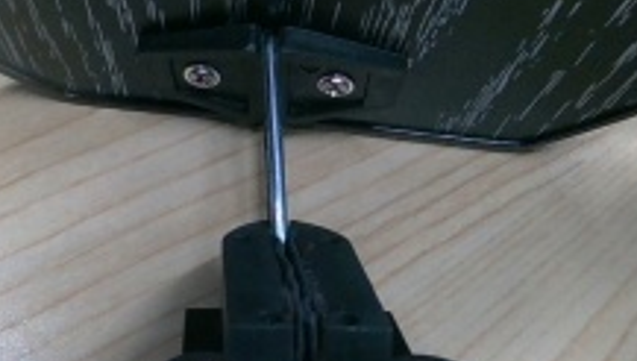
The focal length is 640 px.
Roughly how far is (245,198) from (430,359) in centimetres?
6.0

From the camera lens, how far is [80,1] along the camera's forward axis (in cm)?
8.5

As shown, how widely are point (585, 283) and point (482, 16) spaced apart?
6.0cm

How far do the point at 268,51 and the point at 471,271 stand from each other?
0.189 feet

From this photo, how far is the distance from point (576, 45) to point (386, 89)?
0.025m

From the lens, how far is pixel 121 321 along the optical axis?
0.106m

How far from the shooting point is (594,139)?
14.6 centimetres

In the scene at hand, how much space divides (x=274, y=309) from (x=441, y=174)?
6.6 centimetres

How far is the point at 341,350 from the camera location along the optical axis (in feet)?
0.243

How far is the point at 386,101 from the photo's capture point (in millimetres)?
103

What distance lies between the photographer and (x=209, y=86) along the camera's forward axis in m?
0.100

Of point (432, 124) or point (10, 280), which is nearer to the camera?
point (10, 280)

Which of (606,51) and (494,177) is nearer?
(606,51)

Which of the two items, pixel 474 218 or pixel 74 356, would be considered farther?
pixel 474 218

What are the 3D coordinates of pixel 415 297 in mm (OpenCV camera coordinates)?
(17, 21, 116)

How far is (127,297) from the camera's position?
109 millimetres

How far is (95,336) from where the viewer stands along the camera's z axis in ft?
0.340

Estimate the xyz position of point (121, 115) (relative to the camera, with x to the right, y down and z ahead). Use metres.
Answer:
(-0.042, -0.014, 0.134)

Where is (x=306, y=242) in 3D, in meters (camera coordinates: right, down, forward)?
(-0.002, 0.009, 0.094)

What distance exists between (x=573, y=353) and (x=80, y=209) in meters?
0.092

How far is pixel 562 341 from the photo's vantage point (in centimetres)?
11.5
